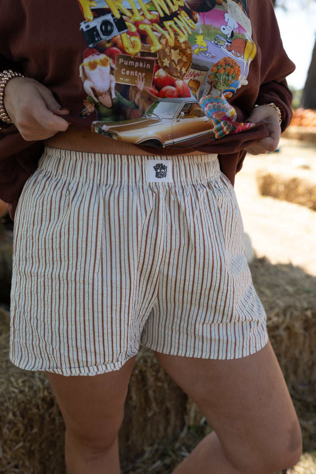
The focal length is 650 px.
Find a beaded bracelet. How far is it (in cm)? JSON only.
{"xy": [275, 108], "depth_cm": 132.0}
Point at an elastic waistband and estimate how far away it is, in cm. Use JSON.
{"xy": [125, 166], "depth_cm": 115.4}
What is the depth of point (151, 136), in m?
1.12
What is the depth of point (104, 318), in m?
1.15
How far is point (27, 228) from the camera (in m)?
1.17
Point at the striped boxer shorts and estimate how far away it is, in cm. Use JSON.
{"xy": [129, 263], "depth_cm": 114.4}
